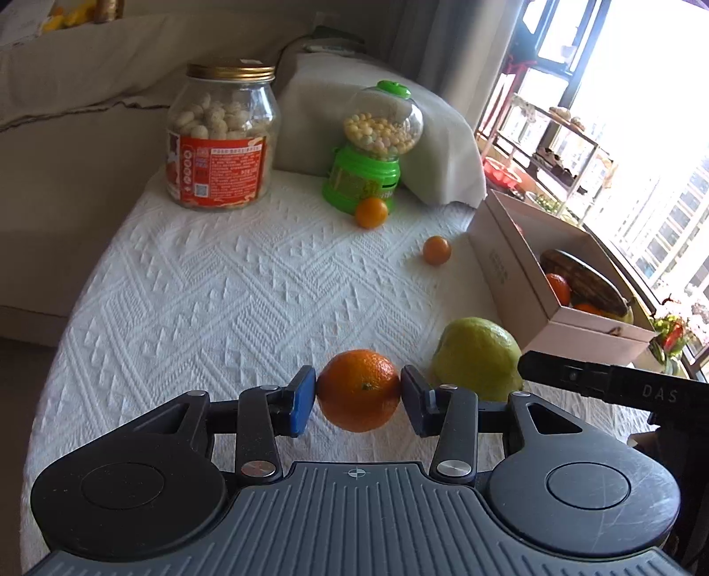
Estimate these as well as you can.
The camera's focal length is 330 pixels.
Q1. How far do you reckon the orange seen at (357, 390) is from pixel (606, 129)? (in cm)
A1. Around 264.1 cm, point to point.

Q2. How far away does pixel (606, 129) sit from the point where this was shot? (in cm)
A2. 164.6 cm or so.

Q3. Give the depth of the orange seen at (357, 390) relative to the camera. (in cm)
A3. About 12.8 cm from the camera.

